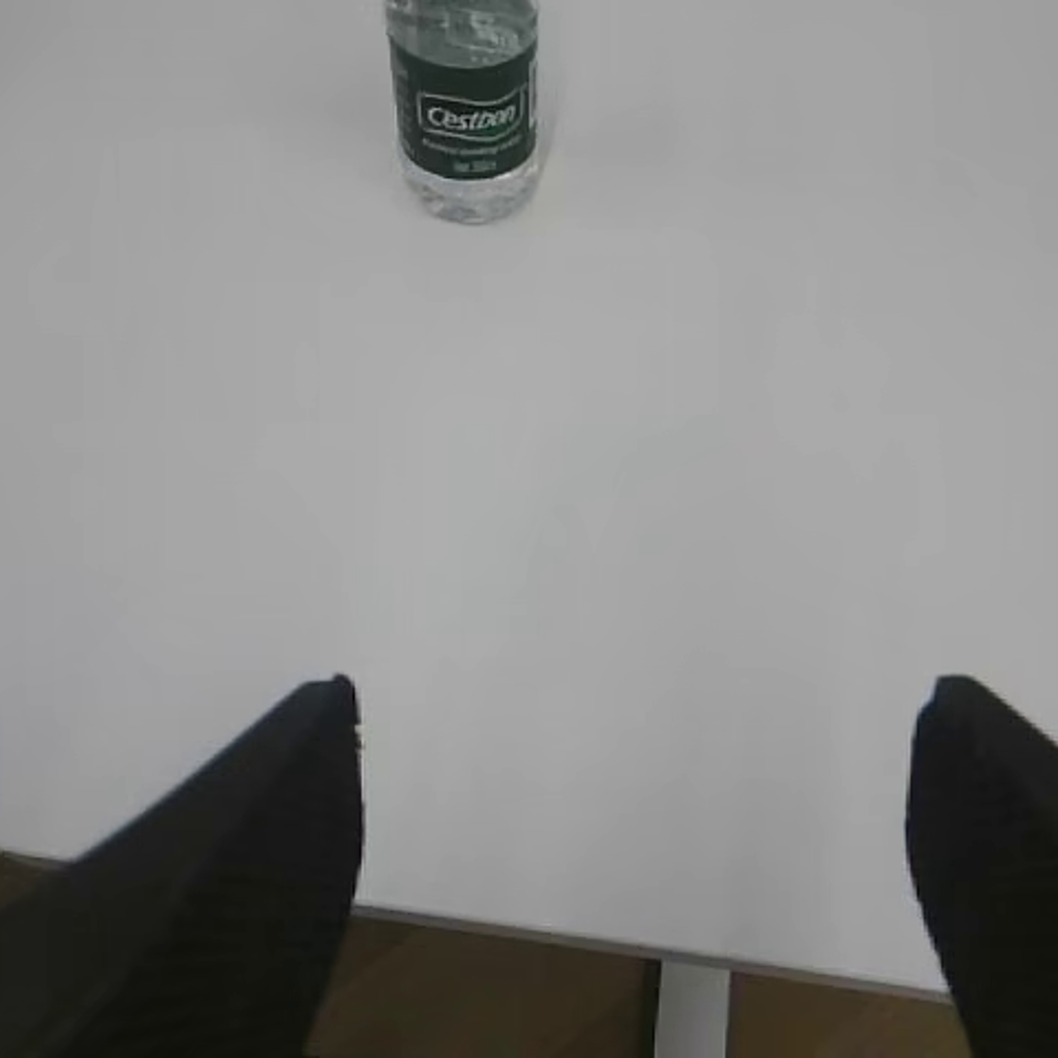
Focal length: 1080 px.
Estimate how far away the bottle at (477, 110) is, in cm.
45.2
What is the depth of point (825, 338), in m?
0.468
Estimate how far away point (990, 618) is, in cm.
39.4
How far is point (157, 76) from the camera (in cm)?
54.4
